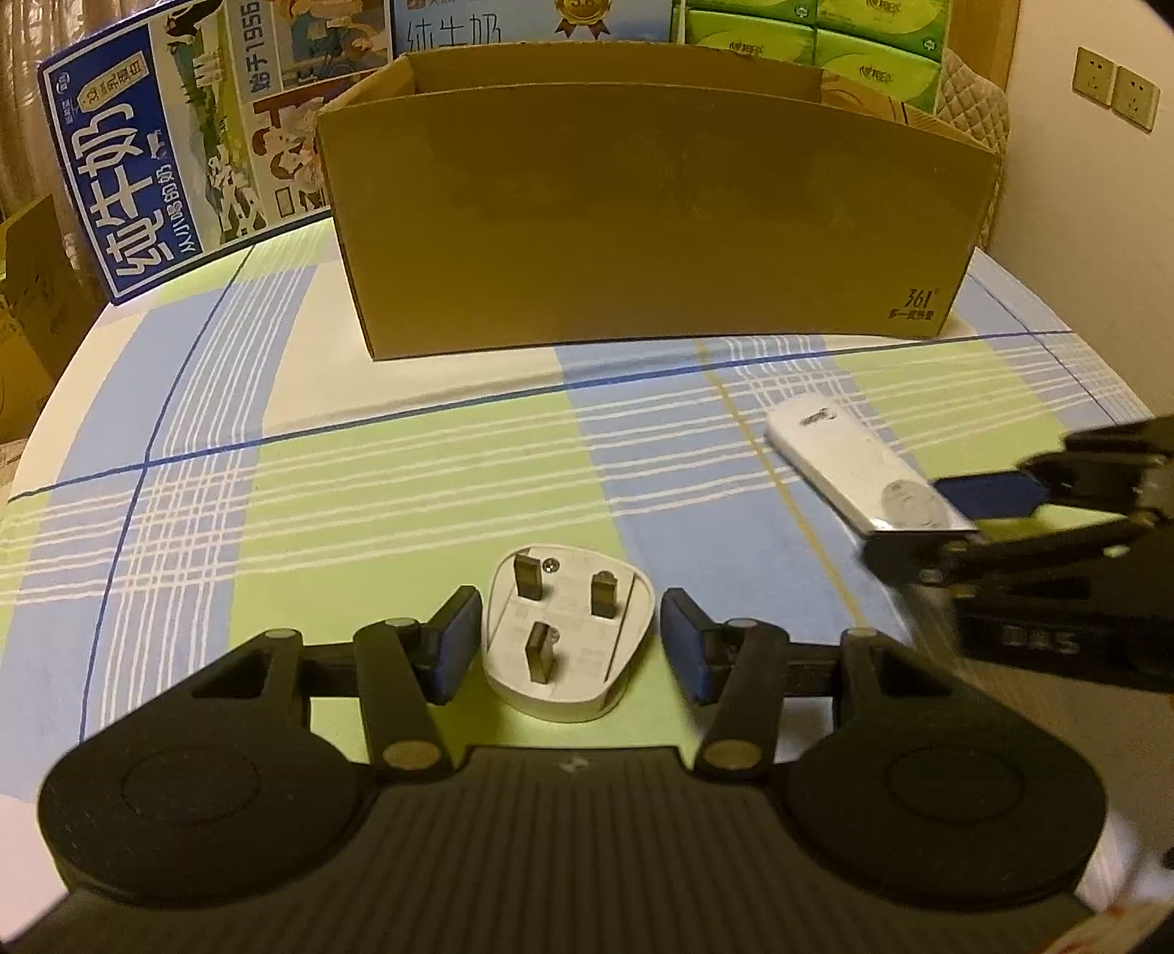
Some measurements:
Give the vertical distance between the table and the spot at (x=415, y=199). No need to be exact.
0.08 meters
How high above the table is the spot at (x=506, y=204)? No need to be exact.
0.08 meters
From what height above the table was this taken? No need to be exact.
0.16 meters
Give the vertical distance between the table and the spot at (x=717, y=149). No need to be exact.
0.10 meters
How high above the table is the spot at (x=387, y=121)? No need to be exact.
0.12 meters
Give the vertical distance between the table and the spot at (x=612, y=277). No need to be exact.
0.04 meters
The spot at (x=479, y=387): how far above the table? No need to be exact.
0.00 meters
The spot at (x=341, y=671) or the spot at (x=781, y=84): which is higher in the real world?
the spot at (x=781, y=84)
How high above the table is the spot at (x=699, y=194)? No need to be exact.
0.08 meters
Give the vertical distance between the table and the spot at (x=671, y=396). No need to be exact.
0.00 meters
